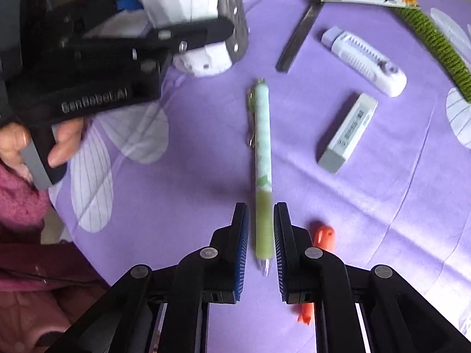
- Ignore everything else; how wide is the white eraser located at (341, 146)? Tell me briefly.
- About 16 mm across.
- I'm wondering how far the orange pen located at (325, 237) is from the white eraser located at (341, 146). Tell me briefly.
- I get 59 mm.
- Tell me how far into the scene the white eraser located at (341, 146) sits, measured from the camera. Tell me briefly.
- It's 144 mm away.
